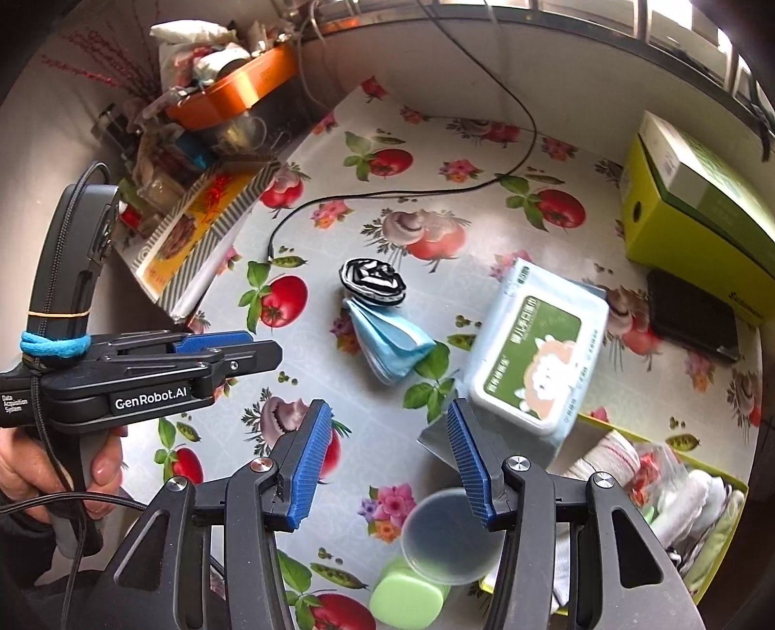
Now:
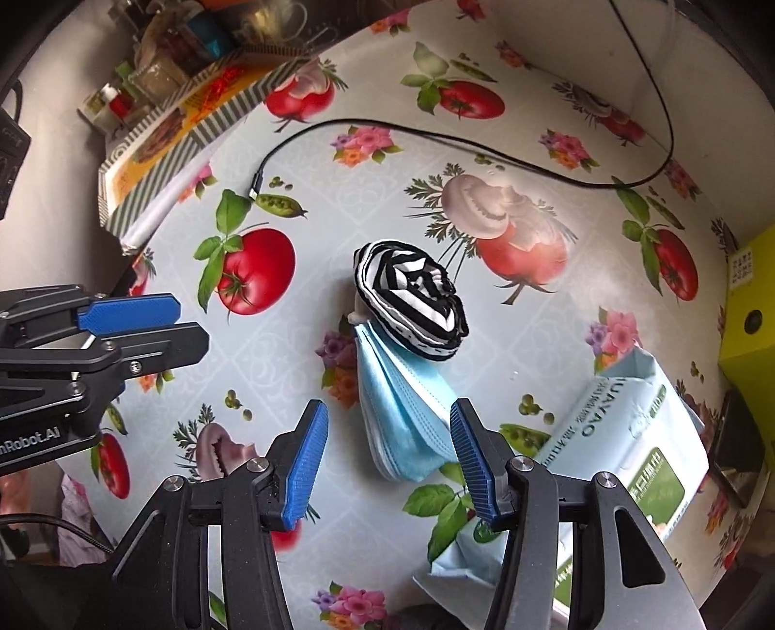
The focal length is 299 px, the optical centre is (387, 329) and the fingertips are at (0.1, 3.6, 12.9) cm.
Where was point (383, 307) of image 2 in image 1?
[358, 287]
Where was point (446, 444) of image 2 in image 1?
[414, 346]
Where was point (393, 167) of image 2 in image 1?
[351, 222]
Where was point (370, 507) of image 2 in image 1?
[382, 411]
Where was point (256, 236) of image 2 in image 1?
[279, 282]
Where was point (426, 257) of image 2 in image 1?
[377, 261]
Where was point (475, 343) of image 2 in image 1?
[418, 298]
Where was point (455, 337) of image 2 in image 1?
[399, 289]
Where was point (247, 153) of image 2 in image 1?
[258, 235]
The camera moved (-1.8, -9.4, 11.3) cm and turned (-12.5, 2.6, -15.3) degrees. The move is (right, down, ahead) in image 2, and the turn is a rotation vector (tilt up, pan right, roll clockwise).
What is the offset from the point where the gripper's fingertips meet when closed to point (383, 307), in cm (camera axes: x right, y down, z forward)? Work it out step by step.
In image 1: (358, 287)
Lens distortion: small
Without the rotation = (358, 287) rotated by (12.5, -2.6, 15.3) degrees = (364, 209)
Disparity in y = 209 - 307 = -98 px
Pixels from centre = 209 - 329 = -120 px
Depth = (focal length * move down - pixels from centre * move ahead) / disparity = (299 * (-9.4) - (-120) * 11.3) / (-98) = (-2810.6 - (-1356)) / (-98) = -1454.6 / (-98) = 14.8 cm
Right of the camera = (x - centre x) * depth / focal length = (383 - 387) * 14.8 / 299 = -0.2 cm
Down from the camera = (y - centre y) * depth / focal length = (307 - 329) * 14.8 / 299 = -1.1 cm
From the fingertips = (right, down, depth) - fingertips = (-0.2, -1.1, 14.8) - (0.1, 3.6, 12.9) = (-0.3, -4.7, 1.9) cm
Would the fingertips close on that exact spot? no
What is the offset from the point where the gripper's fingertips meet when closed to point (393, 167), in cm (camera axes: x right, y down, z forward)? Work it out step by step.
In image 1: (351, 222)
Lens distortion: too large to triangulate
Depth by eye: about 20.6 cm
Right of the camera: about 0.5 cm
Down from the camera: about -12.4 cm
From the fingertips = (right, down, depth) - fingertips = (0.5, -12.4, 20.6) - (0.1, 3.6, 12.9) = (0.4, -16.0, 7.7) cm
Would the fingertips close on that exact spot? no
